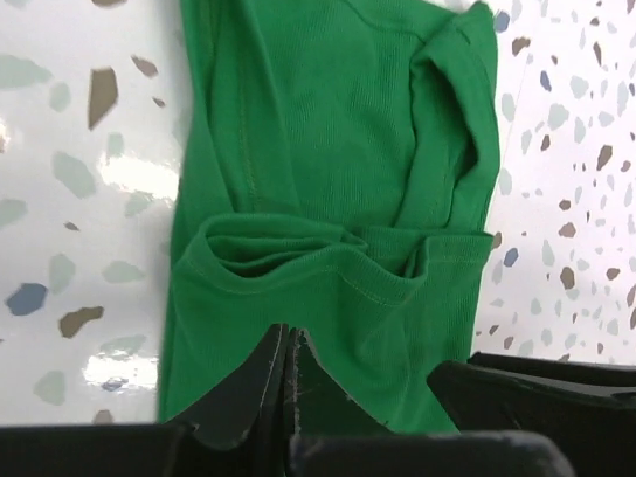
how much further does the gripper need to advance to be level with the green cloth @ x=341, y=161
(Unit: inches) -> approx. 4.7 in
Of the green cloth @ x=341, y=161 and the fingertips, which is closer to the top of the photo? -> the green cloth @ x=341, y=161
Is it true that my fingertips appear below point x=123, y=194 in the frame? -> yes
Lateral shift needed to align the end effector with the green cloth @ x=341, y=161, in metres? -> 0.024 m to the right
